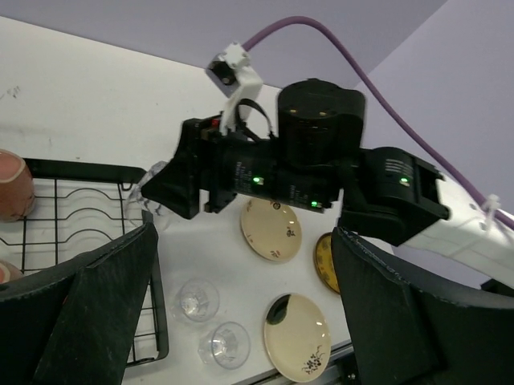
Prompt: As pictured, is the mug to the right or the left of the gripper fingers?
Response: left

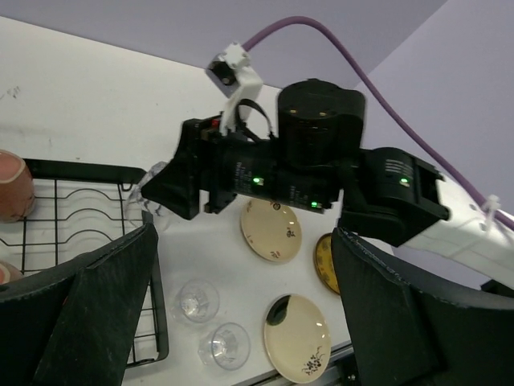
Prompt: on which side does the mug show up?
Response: left

